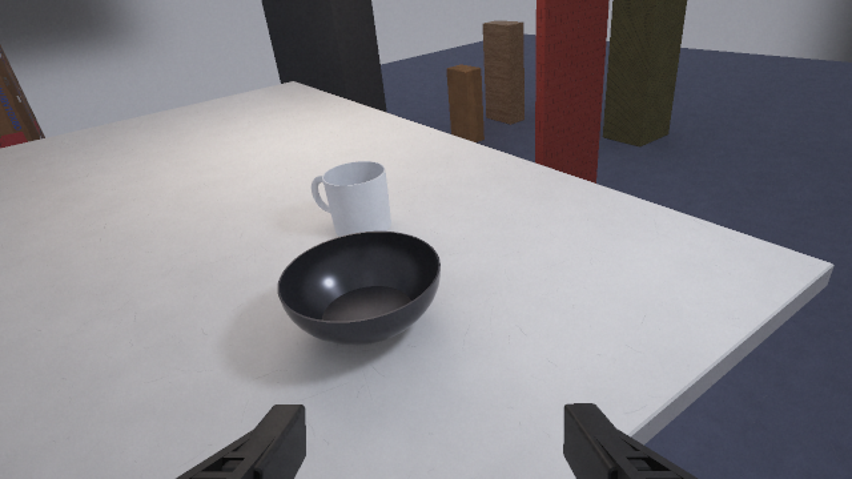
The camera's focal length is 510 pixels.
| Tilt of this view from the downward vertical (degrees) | 60 degrees |
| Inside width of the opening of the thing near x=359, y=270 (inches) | 6.2 inches |
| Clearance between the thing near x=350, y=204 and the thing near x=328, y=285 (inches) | 3.5 inches |
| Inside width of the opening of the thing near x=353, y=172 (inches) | 3.2 inches |
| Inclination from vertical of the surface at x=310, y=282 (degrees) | 33 degrees |
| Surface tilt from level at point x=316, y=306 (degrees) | 41 degrees |
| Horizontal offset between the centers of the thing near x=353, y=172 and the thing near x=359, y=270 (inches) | 8.3 inches |
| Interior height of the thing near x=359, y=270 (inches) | 2.1 inches |
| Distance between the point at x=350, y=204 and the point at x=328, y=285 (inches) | 5.3 inches |
